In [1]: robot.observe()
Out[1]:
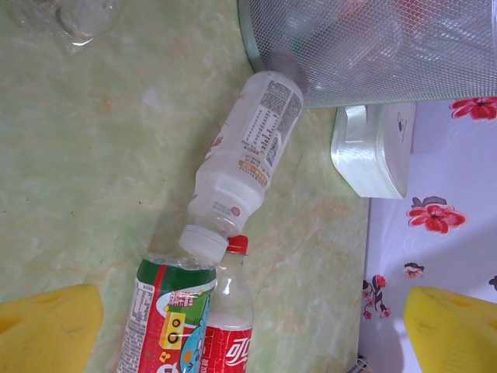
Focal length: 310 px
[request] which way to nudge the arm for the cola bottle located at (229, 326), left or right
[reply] left
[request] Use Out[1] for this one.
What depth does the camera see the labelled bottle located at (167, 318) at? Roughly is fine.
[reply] around 21 centimeters
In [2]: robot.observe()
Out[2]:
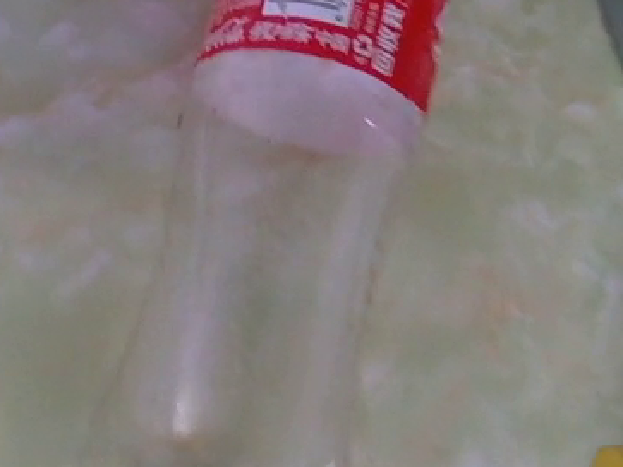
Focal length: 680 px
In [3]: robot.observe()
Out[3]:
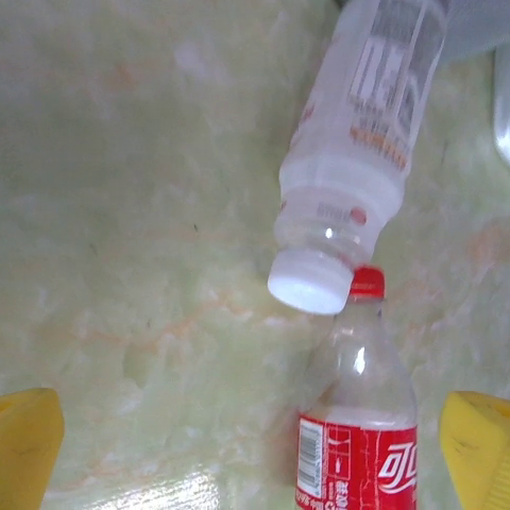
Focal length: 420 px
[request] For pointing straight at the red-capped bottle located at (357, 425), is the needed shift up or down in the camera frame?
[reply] down
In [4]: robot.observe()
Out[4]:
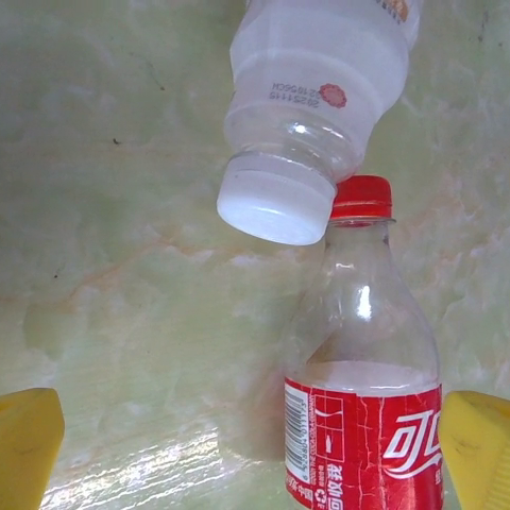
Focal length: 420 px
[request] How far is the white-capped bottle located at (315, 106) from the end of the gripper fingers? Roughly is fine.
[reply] around 9 centimeters
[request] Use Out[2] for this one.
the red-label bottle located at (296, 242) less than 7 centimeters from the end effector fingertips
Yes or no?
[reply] no
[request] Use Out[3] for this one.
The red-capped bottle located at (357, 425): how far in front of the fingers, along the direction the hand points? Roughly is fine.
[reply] around 7 centimeters
